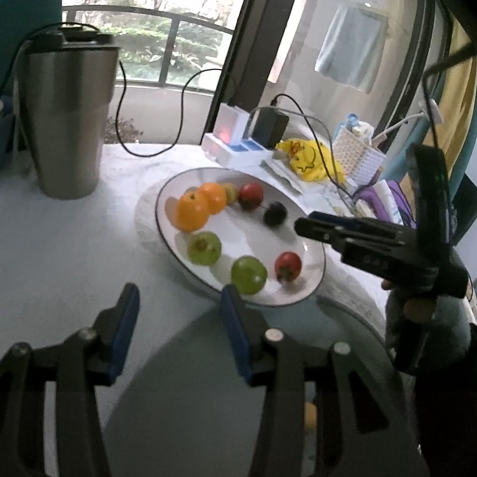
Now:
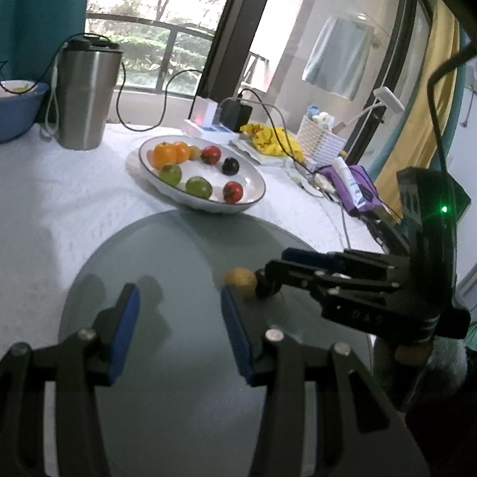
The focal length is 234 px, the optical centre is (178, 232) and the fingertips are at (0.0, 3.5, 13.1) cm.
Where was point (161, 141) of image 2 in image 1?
[186, 185]
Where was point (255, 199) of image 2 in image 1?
[318, 281]
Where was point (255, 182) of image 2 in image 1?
[314, 248]
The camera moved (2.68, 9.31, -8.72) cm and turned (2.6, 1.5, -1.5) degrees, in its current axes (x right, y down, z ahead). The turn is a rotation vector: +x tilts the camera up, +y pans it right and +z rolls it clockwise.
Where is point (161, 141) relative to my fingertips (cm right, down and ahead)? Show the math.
Match in image 1: (186, 185)
Lens distortion: too large to triangulate
Estimated depth ~ 33.3 cm
Right of the camera ~ -2.5 cm
Down from the camera ~ -13.7 cm
From the fingertips = (right, down, depth) - fingertips = (-2.5, -13.7, 33.3) - (0.0, 3.5, 13.1) = (-2.5, -17.2, 20.2) cm
Is that point where the fingertips would close? no
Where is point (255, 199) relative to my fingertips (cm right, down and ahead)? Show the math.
Match in image 1: (318, 281)
Lens distortion: large, but it mostly cancels out here
Without the rotation = (318, 281) rotated by (-2.6, -1.5, 1.5) degrees = (310, 295)
Shift in y = 295 - 199 = 96 px
Pixels from centre = 295 - 232 = 63 px
Depth = (focal length * move down - pixels from centre * move ahead) / shift = (234 * 9.31 - 63 * (-8.72)) / 96 = (2178.54 - (-549.36)) / 96 = 2727.9 / 96 = 28.4 cm
Right of the camera ~ 9.9 cm
Down from the camera ~ -4.2 cm
From the fingertips = (right, down, depth) - fingertips = (9.9, -4.2, 28.4) - (0.0, 3.5, 13.1) = (9.9, -7.7, 15.3) cm
Is that point where the fingertips would close? no
